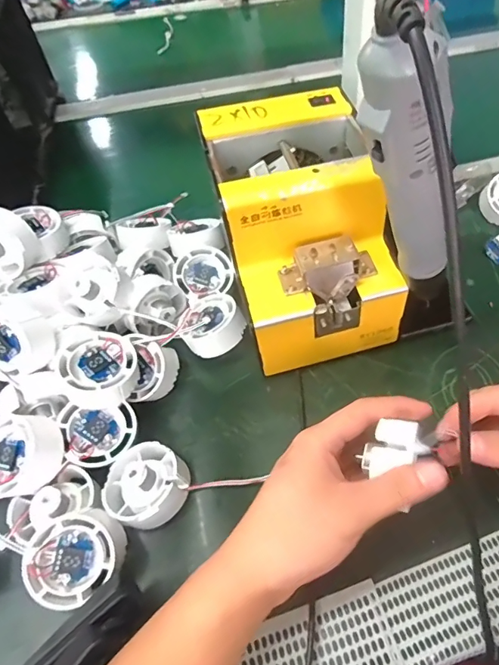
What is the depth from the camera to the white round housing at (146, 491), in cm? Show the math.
Edges: (104, 483), (191, 483)
Physical size across the line of sight ≈ 6.1 cm
Apparent size = 191 - 104 = 87 px
Focal length ≈ 450 px
Distance from the camera = focal length × physical size / apparent size = 450 × 6.1 / 87 = 31.6 cm
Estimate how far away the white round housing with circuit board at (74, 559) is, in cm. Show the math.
Edges: (33, 600), (115, 519)
Physical size across the line of sight ≈ 7.4 cm
Apparent size = √((115 - 33)² + (600 - 519)²) = 115 px
Distance from the camera = focal length × physical size / apparent size = 450 × 7.4 / 115 = 29.0 cm
